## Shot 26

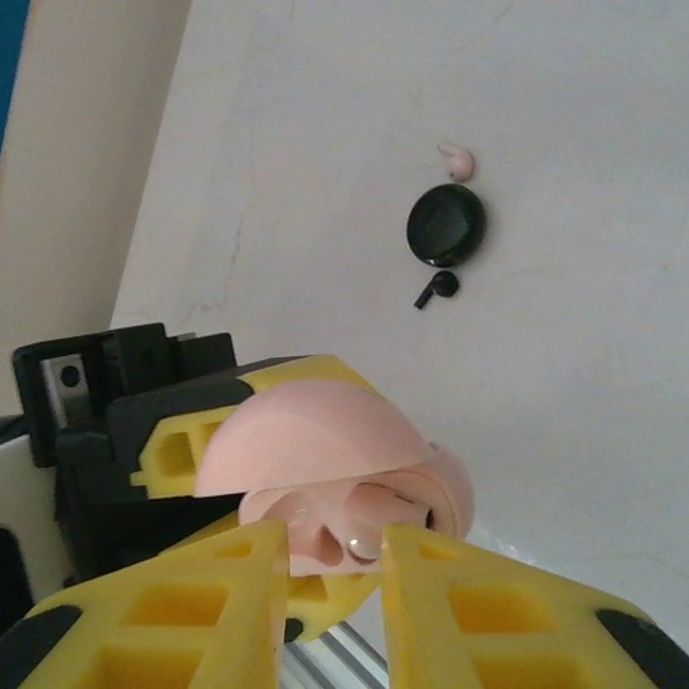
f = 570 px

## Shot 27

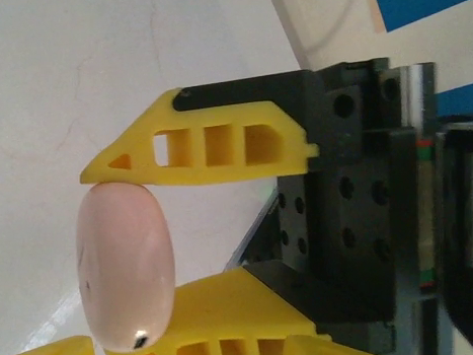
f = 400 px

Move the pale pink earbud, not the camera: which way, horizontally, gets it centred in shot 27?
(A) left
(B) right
B
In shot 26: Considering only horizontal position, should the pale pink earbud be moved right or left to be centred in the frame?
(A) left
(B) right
A
